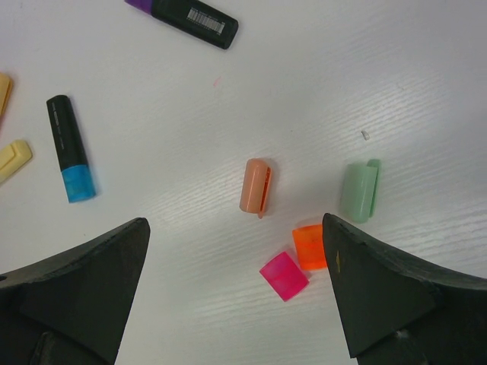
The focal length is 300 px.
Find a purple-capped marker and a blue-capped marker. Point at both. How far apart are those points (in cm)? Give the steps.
Purple-capped marker: pixel (190, 14), depth: about 23.6 cm
Blue-capped marker: pixel (71, 148), depth: about 28.4 cm
Offset in the image plane: about 15.9 cm
Depth offset = 28.4 - 23.6 = 4.8 cm
Straight-line distance = sqrt(offset in the image plane^2 + depth offset^2) = sqrt(15.9^2 + 4.8^2) = 16.6 cm
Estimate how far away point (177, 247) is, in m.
0.27
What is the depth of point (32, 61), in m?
0.31
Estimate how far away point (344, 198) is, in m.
0.21
